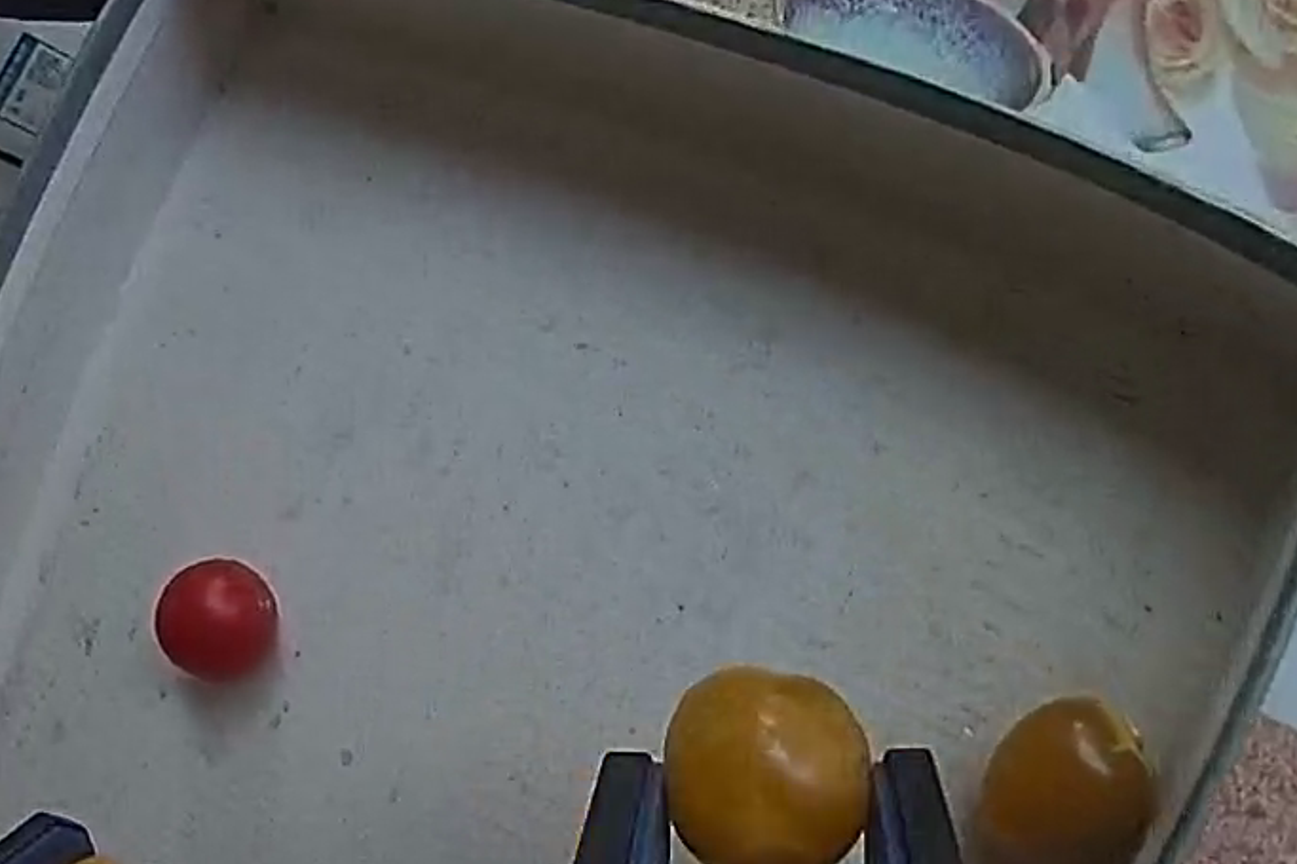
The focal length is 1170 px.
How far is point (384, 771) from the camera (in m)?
0.172
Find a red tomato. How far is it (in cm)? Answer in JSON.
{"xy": [213, 619], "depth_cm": 16.6}
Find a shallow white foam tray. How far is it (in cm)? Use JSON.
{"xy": [593, 344], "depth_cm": 17.3}
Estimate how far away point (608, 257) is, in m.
0.174
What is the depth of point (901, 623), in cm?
15.7
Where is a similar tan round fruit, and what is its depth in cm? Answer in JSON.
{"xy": [762, 756], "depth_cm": 10.9}
